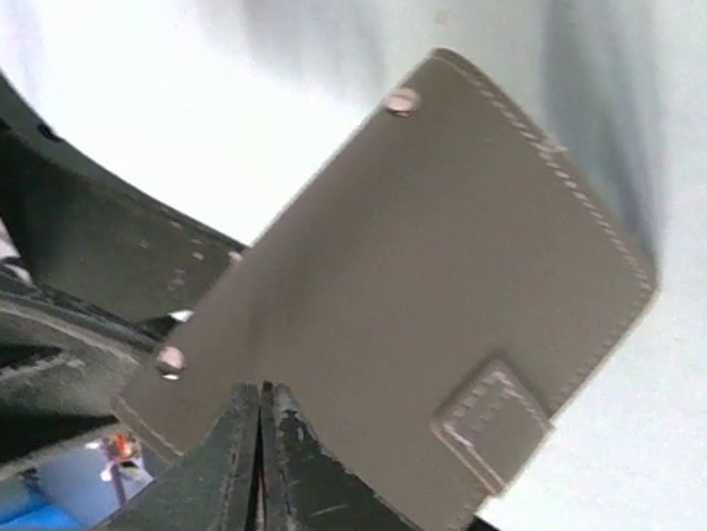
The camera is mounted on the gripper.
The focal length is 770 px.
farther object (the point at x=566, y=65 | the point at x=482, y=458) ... The point at x=566, y=65.
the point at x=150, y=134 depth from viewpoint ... 369 mm.
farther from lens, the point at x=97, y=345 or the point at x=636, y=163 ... The point at x=636, y=163.
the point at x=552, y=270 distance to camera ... 171 mm.
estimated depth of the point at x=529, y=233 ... 167 mm.
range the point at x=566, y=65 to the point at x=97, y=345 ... 129 mm.
